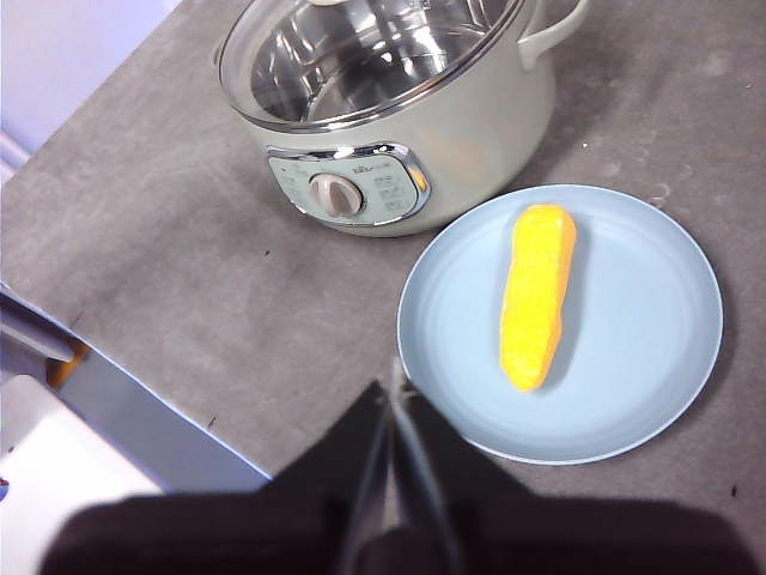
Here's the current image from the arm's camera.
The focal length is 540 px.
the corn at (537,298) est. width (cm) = 4
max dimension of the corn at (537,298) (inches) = 5
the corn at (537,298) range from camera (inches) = 13
